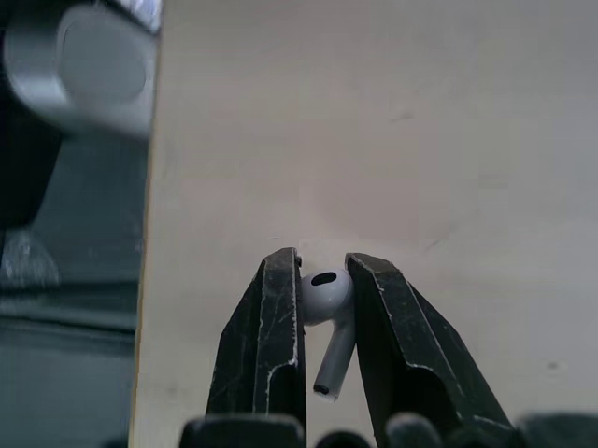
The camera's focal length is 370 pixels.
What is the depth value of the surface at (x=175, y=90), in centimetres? 11.8 centimetres.
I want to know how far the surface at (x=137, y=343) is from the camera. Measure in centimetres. 11.8 centimetres.
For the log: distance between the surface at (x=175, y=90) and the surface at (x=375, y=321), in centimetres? 9.5 centimetres.
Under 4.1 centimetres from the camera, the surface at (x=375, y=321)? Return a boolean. False
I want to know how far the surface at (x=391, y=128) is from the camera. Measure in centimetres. 11.6 centimetres.
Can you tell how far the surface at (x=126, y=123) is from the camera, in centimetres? 27.5 centimetres.
